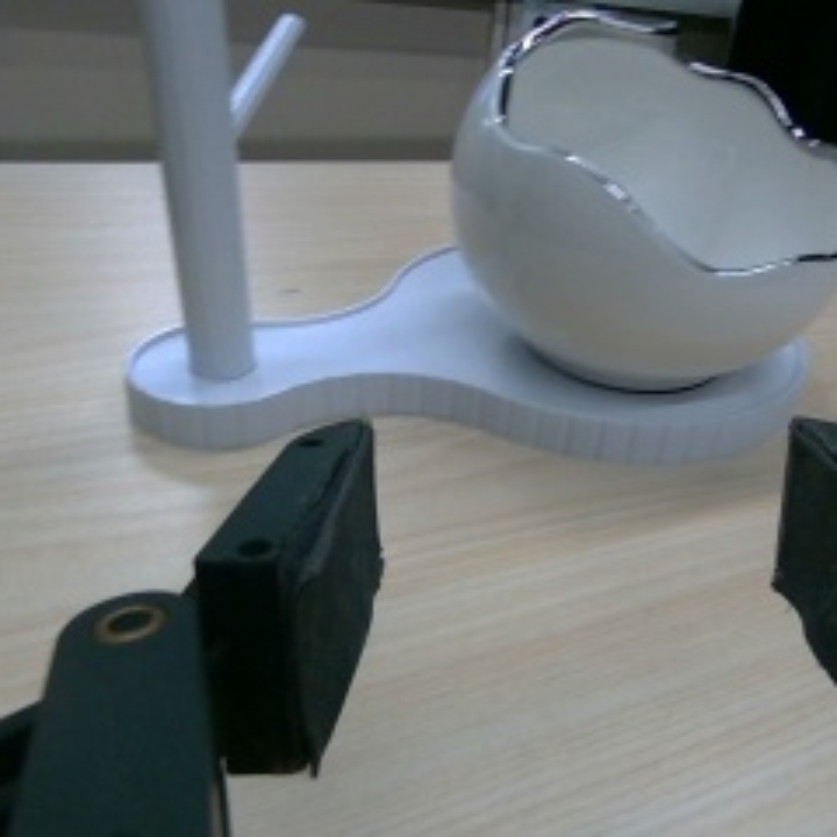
Operator: Do you know how wide the white egg-shaped bowl is?
Robot: Approximately 0.124 m.
Operator: Depth estimate for the white egg-shaped bowl, please.
Robot: Its depth is about 0.205 m.
